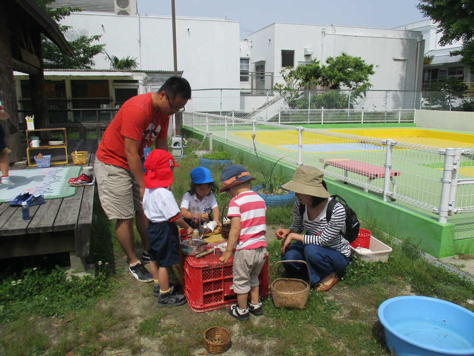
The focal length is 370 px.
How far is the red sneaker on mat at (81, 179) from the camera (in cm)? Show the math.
Opposite edges: (68, 181), (94, 179)
Physical span ≈ 32.5 cm
Apparent span = √((94 - 68)² + (181 - 179)²) = 26 px
Depth = focal length × physical span / apparent span = 370 × 32.5 / 26 = 462.5 cm
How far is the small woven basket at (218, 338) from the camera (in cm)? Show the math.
Opposite edges: (217, 326), (217, 354)
Physical span ≈ 19.3 cm
Apparent span = 354 - 326 = 28 px
Depth = focal length × physical span / apparent span = 370 × 19.3 / 28 = 255.0 cm
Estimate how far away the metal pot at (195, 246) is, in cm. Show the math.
Opposite edges: (181, 245), (207, 245)
Physical span ≈ 21.6 cm
Apparent span = 207 - 181 = 26 px
Depth = focal length × physical span / apparent span = 370 × 21.6 / 26 = 307.4 cm
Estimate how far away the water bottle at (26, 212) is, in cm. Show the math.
Opposite edges: (23, 201), (27, 220)
Physical span ≈ 17.1 cm
Apparent span = √((27 - 23)² + (220 - 201)²) = 19 px
Depth = focal length × physical span / apparent span = 370 × 17.1 / 19 = 333.0 cm
